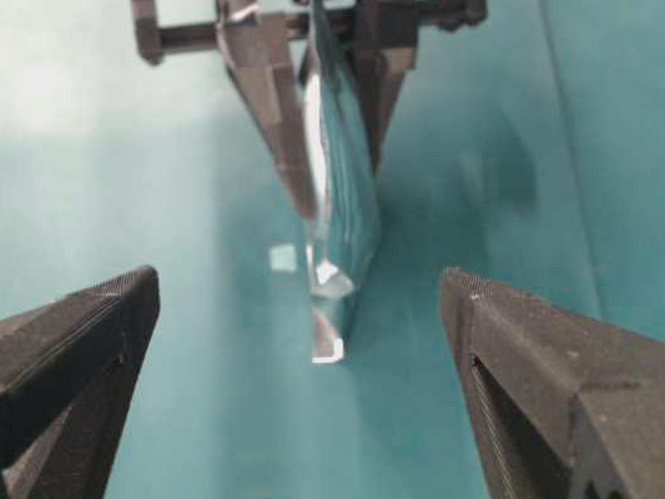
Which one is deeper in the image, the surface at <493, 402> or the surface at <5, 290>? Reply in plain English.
The surface at <5, 290>, it's more distant.
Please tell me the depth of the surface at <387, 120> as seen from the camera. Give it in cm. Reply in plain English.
I'd estimate 35.1 cm.
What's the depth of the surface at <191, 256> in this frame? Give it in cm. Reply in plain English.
I'd say 41.3 cm.
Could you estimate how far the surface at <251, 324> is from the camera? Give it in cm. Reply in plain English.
It's about 40.1 cm away.
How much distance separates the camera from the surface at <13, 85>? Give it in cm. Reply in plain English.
Around 44.2 cm.
